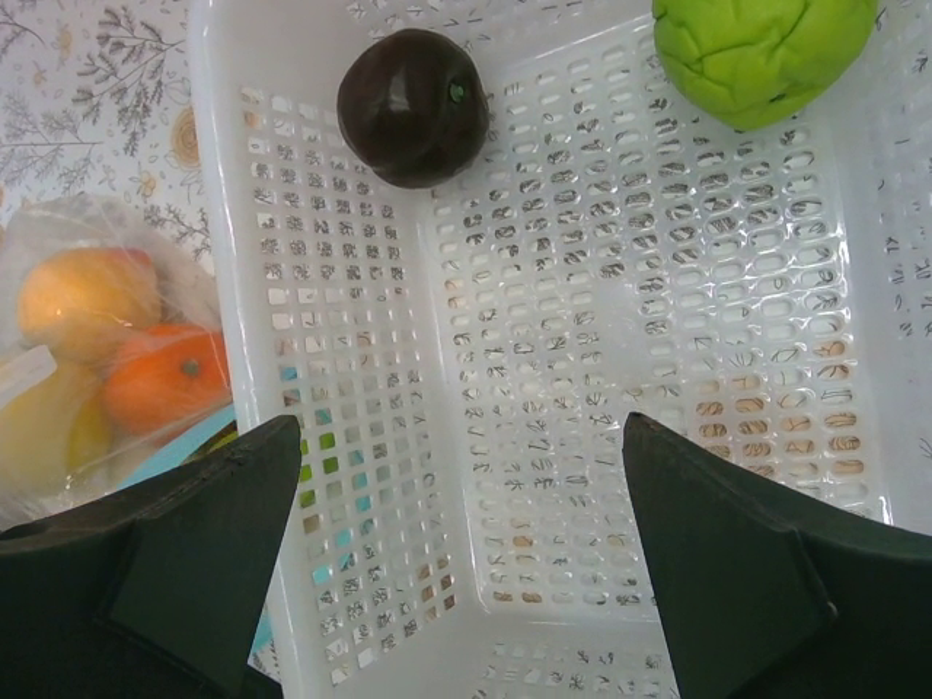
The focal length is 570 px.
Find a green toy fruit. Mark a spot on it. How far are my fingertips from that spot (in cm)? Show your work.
Where the fingertips would meet: pixel (461, 429), depth ≈ 14.9 cm
Green toy fruit: pixel (749, 61), depth ≈ 17.9 cm
Ahead = object depth − fingertip depth = 17.9 − 14.9 = 3.0 cm
Right of the fingertips ≈ 9.1 cm
Down from the fingertips ≈ -11.2 cm
Total distance = √(ahead² + right² + down²) = √(3.0² + 9.1² + (-11.2)²) = 14.7 cm
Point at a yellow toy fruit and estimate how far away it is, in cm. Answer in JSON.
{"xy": [85, 297], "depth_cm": 32.9}
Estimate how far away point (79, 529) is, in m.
0.075
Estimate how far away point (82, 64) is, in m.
0.412
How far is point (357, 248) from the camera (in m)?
0.269
